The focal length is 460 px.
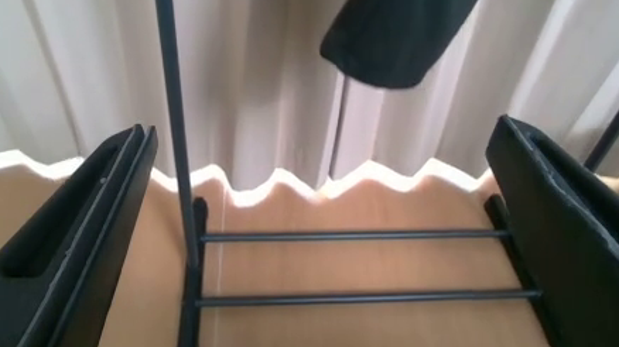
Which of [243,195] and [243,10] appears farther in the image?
[243,195]

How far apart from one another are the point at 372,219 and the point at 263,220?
0.280 meters

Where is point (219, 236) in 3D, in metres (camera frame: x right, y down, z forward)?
(-0.218, 0.151, 1.109)

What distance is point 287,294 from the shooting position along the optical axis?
39.98 inches

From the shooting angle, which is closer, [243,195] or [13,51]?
[13,51]

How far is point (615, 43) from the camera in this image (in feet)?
3.474

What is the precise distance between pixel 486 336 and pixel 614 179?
0.699 metres

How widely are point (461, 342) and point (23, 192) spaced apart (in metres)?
1.128

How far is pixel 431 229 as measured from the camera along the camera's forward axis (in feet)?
3.938

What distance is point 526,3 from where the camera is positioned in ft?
3.237

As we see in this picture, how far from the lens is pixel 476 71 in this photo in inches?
43.94

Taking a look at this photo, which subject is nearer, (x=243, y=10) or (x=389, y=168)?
(x=243, y=10)

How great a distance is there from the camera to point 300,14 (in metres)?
0.935

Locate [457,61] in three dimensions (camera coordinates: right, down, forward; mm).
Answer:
(336, -258, 1067)

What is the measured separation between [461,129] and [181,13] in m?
0.759

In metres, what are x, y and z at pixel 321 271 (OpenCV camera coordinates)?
(0.025, 0.224, 1.071)

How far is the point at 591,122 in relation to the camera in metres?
1.213

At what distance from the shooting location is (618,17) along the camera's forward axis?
1.026 metres

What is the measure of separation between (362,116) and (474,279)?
462 mm

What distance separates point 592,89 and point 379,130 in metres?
0.518

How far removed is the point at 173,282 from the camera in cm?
100.8
